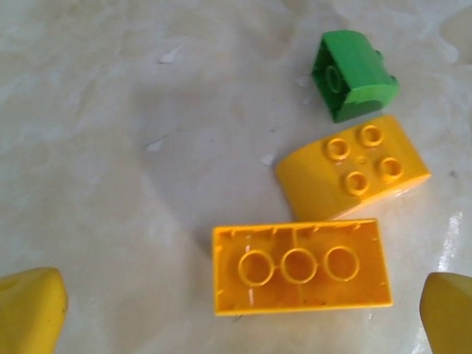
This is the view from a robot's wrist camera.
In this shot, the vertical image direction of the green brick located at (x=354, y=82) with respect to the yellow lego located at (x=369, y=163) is up.
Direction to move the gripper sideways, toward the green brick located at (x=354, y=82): right.
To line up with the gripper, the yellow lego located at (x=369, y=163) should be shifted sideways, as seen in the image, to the left.
